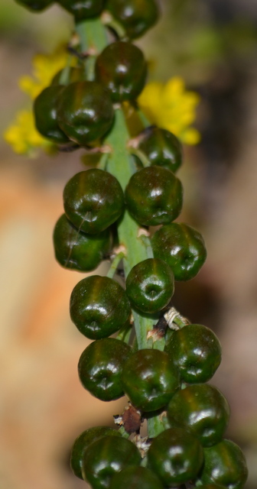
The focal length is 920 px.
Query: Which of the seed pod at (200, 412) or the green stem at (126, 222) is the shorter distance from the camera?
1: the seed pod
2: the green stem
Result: 1
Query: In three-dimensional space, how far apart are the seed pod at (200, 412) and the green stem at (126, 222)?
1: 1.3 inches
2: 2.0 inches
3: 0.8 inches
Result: 1
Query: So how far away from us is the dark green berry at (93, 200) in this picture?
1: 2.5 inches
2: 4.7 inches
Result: 2
